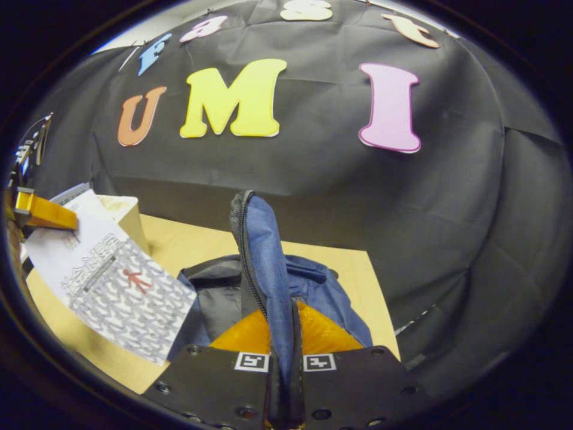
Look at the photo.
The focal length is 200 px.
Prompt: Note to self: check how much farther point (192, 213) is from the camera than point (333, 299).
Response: 0.309 metres

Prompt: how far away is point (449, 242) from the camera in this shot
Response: 0.444 metres

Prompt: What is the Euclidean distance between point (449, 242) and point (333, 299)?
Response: 0.438 metres

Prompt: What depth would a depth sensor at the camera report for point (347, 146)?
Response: 0.448 metres

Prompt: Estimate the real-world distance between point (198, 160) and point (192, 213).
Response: 0.216 metres

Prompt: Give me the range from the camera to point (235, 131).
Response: 0.511 metres

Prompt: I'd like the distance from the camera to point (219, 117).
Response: 0.506 metres

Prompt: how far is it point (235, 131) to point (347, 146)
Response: 0.312 metres

